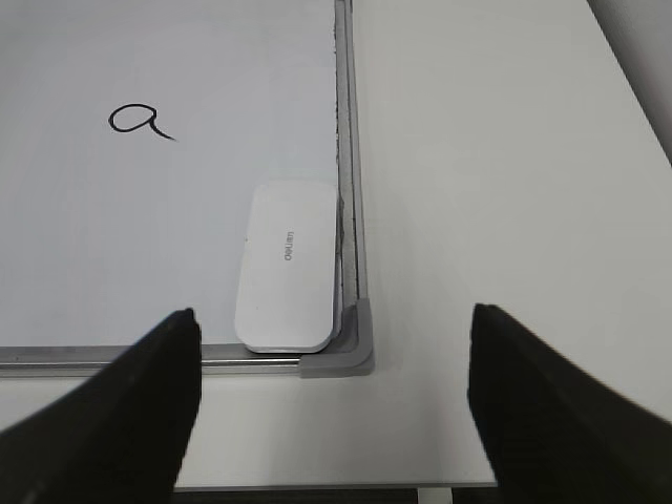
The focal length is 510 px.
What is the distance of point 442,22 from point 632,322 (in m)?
0.349

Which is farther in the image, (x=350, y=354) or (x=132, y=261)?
(x=132, y=261)

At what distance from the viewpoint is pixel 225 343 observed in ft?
1.080

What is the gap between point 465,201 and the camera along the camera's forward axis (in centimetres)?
40.3

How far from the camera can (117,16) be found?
53.7 centimetres

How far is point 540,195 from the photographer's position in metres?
0.405

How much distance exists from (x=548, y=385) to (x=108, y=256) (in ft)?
1.134

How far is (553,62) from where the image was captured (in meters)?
0.497

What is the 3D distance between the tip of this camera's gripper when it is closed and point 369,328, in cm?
21.3

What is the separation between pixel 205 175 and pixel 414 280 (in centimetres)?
18.5

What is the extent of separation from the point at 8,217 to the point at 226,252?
0.555ft

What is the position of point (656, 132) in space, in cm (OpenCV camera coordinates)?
(28.3, -8.9, 46.1)

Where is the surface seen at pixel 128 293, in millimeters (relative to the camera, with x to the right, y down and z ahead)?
(-142, 41, 351)

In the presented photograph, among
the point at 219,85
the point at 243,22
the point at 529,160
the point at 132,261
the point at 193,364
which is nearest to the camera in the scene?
the point at 193,364

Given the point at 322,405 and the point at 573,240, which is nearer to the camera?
the point at 322,405

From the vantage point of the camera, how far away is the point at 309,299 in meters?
0.324

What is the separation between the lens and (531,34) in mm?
522

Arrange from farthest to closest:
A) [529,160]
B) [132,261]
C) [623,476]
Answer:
[529,160], [132,261], [623,476]

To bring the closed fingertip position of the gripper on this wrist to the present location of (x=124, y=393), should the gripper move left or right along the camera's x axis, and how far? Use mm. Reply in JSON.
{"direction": "left", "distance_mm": 32}

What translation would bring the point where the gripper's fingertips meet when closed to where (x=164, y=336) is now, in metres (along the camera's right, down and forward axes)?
(-0.033, -0.005, -0.021)

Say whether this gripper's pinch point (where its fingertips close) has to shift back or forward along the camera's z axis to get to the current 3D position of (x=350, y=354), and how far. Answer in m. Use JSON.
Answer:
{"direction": "forward", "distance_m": 0.197}

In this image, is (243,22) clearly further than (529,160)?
Yes

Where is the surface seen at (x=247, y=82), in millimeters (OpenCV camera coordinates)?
(-84, -139, 476)

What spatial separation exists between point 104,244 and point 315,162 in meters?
0.169

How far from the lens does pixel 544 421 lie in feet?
0.282

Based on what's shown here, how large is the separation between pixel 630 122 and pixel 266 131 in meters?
0.314

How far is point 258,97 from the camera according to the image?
0.464m
